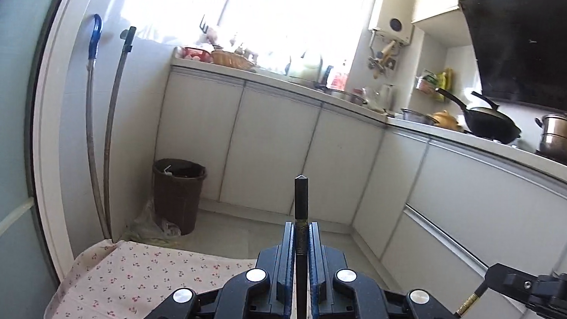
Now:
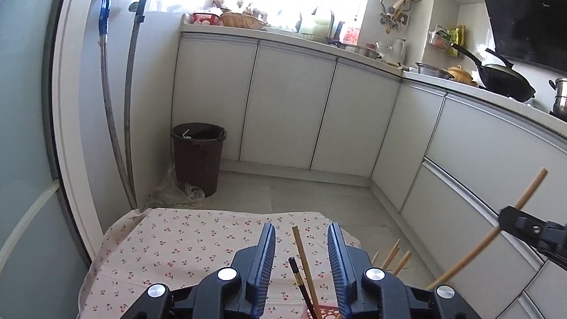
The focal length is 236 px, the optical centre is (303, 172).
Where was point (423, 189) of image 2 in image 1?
[403, 237]
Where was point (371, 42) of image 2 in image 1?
[358, 87]
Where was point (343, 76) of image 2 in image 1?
[328, 121]
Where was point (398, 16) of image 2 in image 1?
[387, 61]
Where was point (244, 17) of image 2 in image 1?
[234, 56]
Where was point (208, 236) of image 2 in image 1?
[175, 276]
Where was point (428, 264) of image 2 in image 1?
hidden
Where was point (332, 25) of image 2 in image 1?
[320, 69]
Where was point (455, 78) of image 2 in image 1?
[440, 123]
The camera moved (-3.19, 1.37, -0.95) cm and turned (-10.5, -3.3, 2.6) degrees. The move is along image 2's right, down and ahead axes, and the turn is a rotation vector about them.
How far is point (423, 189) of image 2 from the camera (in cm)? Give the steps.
Same point in image 1: (403, 237)
Lens distortion: too large to triangulate
Estimated depth ≈ 98.0 cm
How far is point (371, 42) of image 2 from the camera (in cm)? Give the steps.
Same point in image 1: (358, 87)
Lens distortion: too large to triangulate
Estimated depth ≈ 154.8 cm
